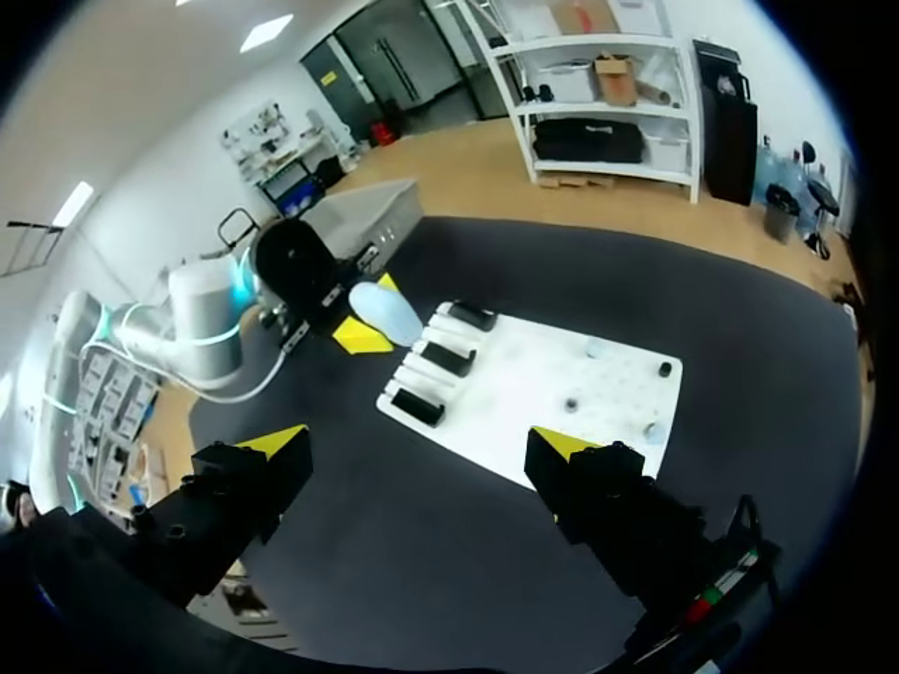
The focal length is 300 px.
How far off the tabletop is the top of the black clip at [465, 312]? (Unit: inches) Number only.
1.1
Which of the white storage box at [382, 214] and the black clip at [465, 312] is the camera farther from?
white storage box
